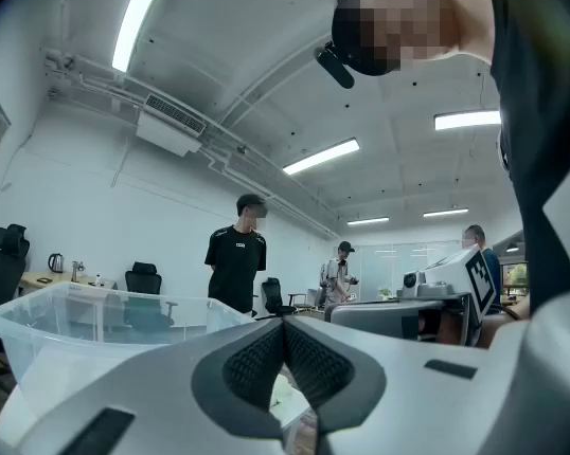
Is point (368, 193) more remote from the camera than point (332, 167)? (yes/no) yes
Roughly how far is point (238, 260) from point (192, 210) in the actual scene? 2.03 meters
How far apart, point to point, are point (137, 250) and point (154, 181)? 1.15 meters
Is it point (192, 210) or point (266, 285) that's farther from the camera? point (266, 285)
